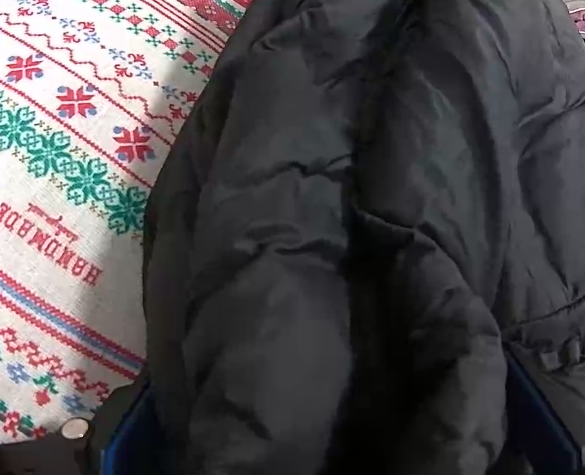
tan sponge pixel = no tan sponge in view
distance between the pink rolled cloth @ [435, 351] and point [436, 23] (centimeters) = pink rolled cloth not found
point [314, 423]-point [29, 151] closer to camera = point [314, 423]
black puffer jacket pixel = [392, 224]
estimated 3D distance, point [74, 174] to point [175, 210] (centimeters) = 4
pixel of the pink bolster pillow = pink bolster pillow not found
